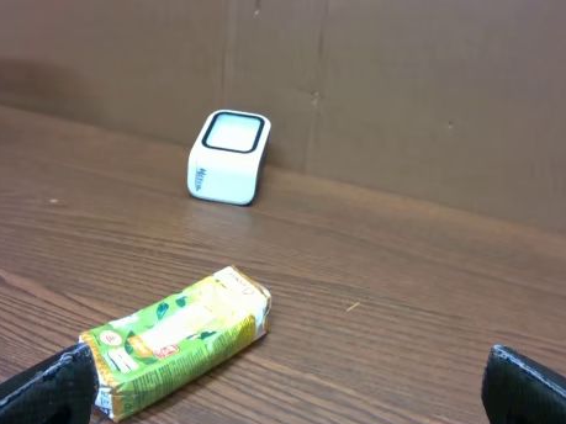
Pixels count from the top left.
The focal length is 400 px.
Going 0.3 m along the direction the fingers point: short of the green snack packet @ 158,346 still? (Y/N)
N

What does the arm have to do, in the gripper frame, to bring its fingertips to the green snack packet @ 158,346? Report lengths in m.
left: 0.087 / down: 0.117 / forward: 0.135

